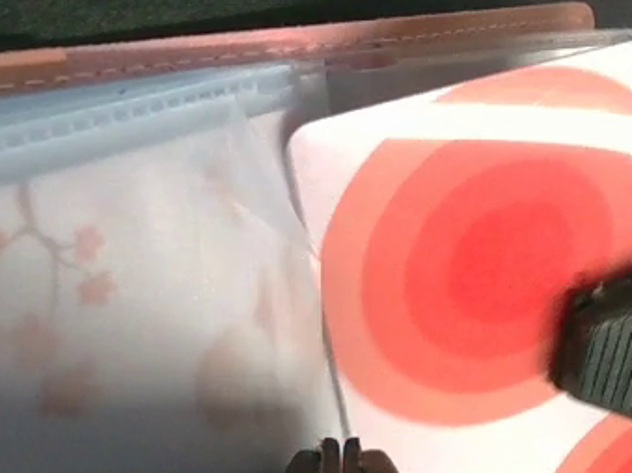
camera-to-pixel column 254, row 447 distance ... 9.2 centimetres
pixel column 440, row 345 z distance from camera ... 10.0 centimetres
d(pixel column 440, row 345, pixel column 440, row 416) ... 1.1 centimetres
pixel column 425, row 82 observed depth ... 9.6 centimetres
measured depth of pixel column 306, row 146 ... 8.5 centimetres
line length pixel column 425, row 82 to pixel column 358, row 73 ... 1.0 centimetres
